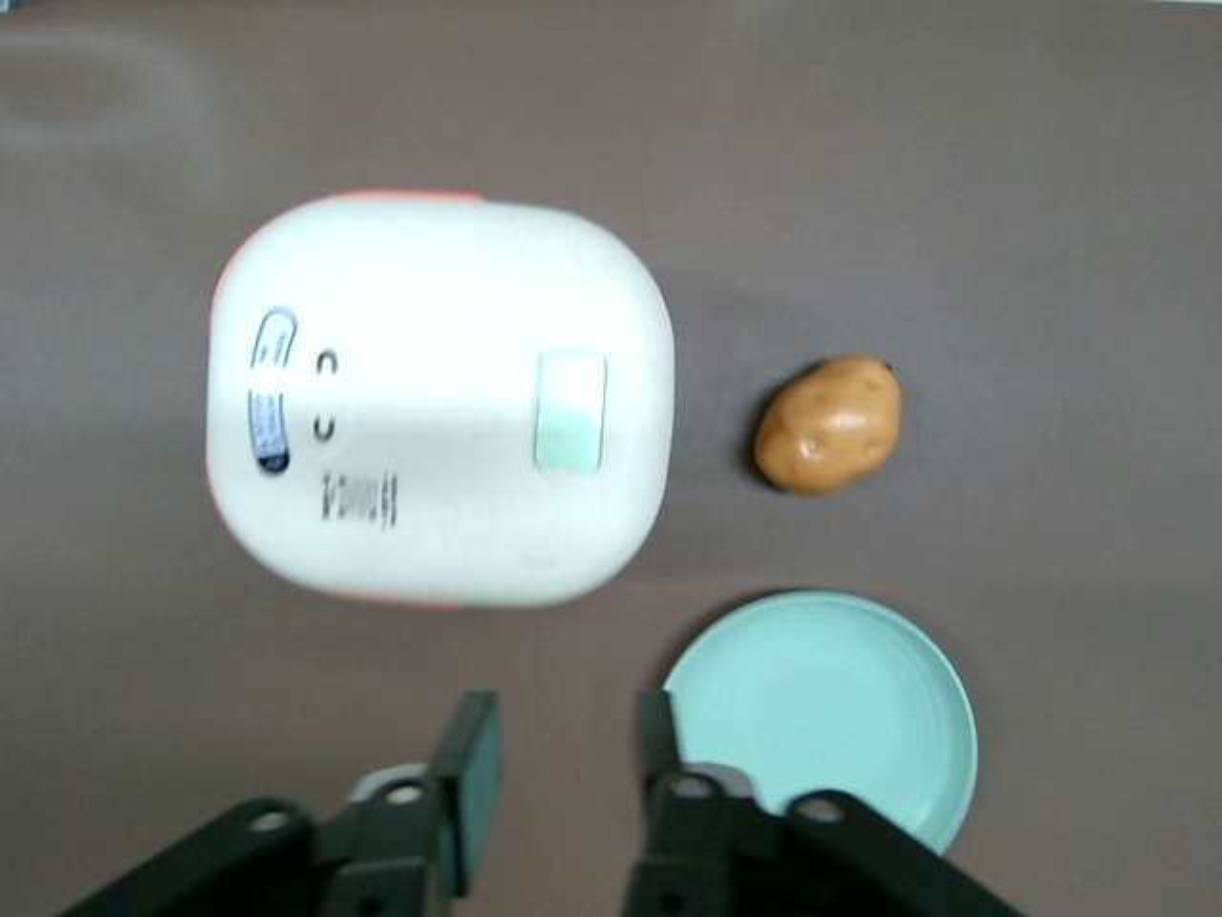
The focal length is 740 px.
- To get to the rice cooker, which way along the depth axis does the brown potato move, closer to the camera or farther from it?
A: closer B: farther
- A
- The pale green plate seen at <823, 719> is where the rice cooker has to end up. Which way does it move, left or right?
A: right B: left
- A
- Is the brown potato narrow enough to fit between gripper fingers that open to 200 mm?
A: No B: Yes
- B
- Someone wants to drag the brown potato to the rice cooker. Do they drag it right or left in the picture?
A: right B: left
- B
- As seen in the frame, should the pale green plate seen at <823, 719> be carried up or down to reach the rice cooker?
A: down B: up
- B
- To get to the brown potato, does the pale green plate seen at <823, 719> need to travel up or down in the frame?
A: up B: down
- A
